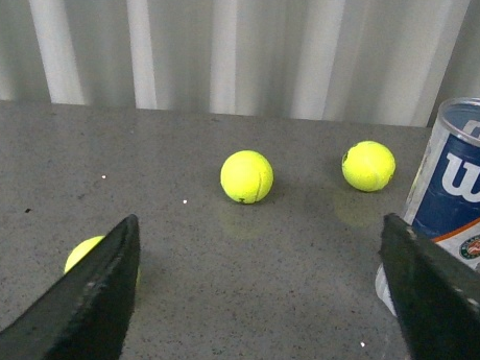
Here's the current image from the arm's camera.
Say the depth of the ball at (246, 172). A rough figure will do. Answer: Seen from the camera, the ball at (246, 172) lies at a depth of 51 centimetres.
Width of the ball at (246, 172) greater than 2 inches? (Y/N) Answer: Y
